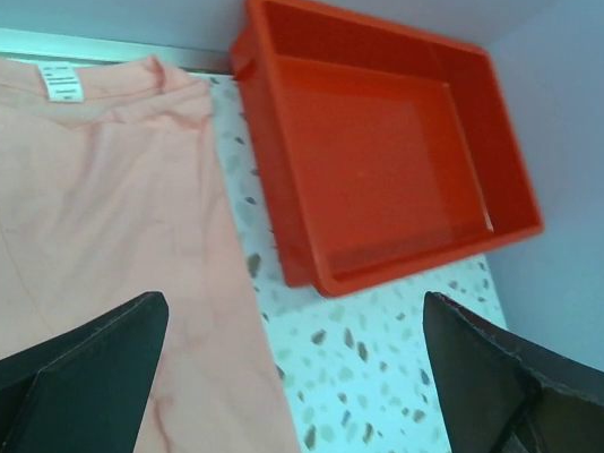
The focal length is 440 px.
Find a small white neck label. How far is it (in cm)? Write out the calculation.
Pixel: (62, 82)
Edges: (46, 88), (78, 77)
Apparent size = sqrt((78 - 46)^2 + (88 - 77)^2) = 34 px
Real size: about 2.6 cm
Depth = focal length * real size / apparent size = 440 * 2.6 / 34 = 33.6 cm
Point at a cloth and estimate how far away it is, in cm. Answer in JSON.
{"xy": [89, 204], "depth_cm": 34.0}
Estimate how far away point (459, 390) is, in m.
0.111
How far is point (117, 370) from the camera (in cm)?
10.9
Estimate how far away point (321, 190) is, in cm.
48.8
